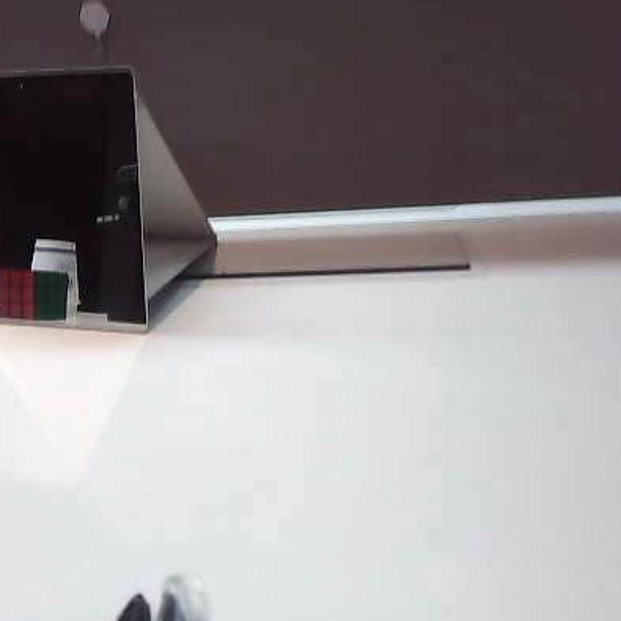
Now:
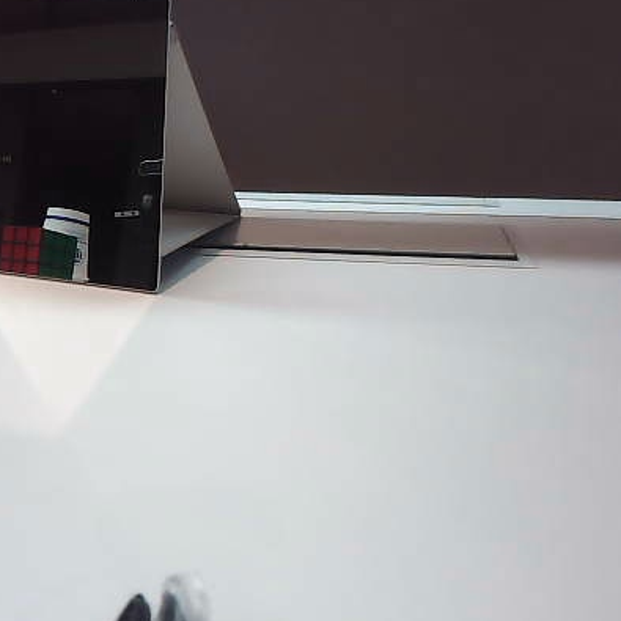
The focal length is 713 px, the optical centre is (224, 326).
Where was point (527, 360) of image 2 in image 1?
[478, 373]
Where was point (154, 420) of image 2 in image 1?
[156, 462]
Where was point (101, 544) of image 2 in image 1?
[122, 584]
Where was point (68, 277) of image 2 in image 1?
[65, 322]
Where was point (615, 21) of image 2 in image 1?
[545, 38]
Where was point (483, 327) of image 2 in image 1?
[440, 343]
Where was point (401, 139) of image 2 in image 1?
[359, 158]
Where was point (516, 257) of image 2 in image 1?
[468, 265]
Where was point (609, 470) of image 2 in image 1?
[545, 476]
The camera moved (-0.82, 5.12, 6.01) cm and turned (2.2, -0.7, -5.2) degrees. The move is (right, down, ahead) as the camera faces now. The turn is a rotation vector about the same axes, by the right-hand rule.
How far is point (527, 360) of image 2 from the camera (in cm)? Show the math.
Same point in image 1: (478, 373)
Lens distortion: small
With the camera's turn undone = (478, 373) rotated by (-2.2, 0.7, 5.2) degrees = (482, 424)
Shift in y = 424 − 360 = 64 px
Pixels from centre = 424 − 326 = 98 px
Depth = (focal length × move down − pixels from centre × move ahead) ÷ shift = (713 × 5.12 − 98 × 6.01) ÷ 64 = (3650.56 − 588.98) ÷ 64 = 3061.58 ÷ 64 = 47.8 cm
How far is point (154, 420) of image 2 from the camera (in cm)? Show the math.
Same point in image 1: (156, 462)
Lens distortion: small
With the camera's turn undone = (156, 462) rotated by (-2.2, 0.7, 5.2) degrees = (151, 484)
Shift in y = 484 − 420 = 64 px
Pixels from centre = 484 − 326 = 158 px
Depth = (focal length × move down − pixels from centre × move ahead) ÷ shift = (713 × 5.12 − 158 × 6.01) ÷ 64 = (3650.56 − 949.58) ÷ 64 = 2700.98 ÷ 64 = 42.2 cm
